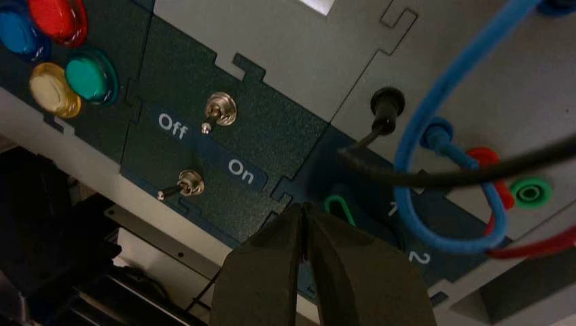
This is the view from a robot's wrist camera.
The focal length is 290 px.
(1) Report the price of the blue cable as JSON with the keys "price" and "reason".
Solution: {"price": null, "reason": "The photo doesn't show what the cable cost, so I can't tell."}
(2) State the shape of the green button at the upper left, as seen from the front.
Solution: The green button is round.
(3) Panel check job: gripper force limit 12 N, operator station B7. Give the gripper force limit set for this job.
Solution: 12 N
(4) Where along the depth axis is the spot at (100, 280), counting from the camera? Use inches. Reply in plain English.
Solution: About 15.2 inches.
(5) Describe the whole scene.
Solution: A dark and light grey panel holds colored buttons, two metal toggle switches and several plugged-in cables. The words Off and On are printed in white near the switches. The dark gripper fingers reach in from the bottom of the view.
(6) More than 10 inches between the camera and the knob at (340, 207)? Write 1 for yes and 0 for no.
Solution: 0
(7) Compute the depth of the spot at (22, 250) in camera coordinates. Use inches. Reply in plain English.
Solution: Roughly 12.7 inches.
